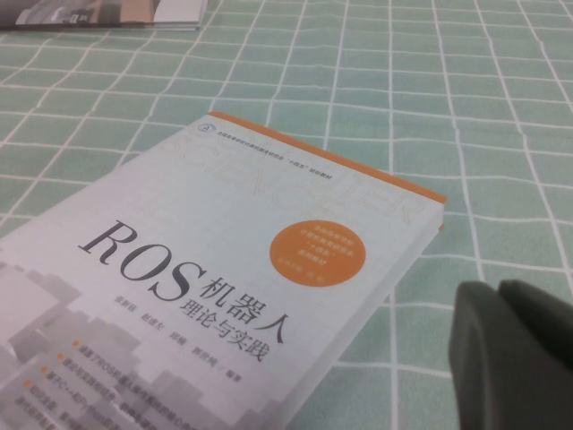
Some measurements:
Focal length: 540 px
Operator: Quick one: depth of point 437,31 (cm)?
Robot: 53.4 cm
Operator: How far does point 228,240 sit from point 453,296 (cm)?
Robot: 12.1 cm
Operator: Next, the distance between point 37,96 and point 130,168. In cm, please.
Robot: 16.3 cm
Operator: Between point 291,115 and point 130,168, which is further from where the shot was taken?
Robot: point 291,115
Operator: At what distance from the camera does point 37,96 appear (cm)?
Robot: 44.6 cm
